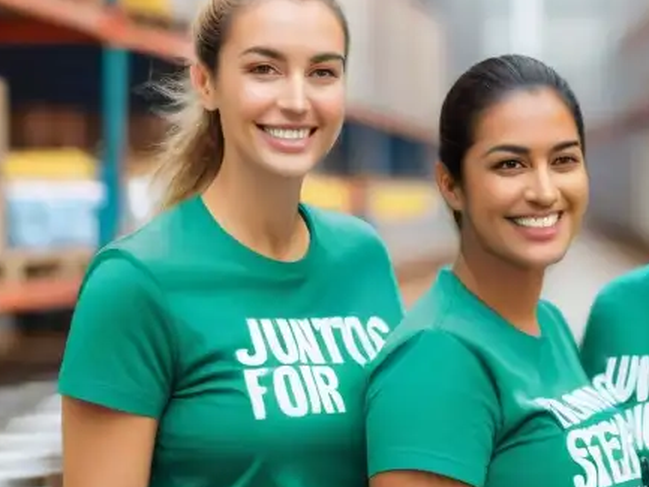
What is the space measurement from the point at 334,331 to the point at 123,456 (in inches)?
13.0

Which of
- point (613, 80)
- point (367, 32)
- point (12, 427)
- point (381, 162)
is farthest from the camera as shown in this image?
point (613, 80)

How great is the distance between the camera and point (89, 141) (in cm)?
547

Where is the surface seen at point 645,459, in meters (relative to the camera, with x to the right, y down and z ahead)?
(0.43, 0.29, 1.96)

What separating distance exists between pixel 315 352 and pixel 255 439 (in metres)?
0.15

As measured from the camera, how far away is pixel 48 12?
4251 mm

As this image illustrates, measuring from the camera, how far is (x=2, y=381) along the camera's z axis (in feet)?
16.4

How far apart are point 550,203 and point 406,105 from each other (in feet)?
27.7

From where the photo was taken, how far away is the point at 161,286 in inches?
74.4

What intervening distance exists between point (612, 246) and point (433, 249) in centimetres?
153

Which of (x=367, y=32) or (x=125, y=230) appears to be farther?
(x=367, y=32)

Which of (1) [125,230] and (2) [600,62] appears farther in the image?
(2) [600,62]

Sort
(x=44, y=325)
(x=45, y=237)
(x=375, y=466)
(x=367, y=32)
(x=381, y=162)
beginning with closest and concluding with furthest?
(x=375, y=466), (x=45, y=237), (x=44, y=325), (x=367, y=32), (x=381, y=162)

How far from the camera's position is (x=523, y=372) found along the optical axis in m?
1.80

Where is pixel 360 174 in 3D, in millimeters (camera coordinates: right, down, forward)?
(227, -430, 9286)

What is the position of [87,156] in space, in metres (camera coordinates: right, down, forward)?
(-0.82, -0.30, 5.32)

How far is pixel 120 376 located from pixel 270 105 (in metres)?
0.41

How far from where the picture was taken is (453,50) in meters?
14.2

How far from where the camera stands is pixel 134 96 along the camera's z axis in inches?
261

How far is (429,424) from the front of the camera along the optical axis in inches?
66.2

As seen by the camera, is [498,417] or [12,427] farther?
[12,427]

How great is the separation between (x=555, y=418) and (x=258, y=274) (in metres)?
0.44

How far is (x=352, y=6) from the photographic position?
26.9 ft
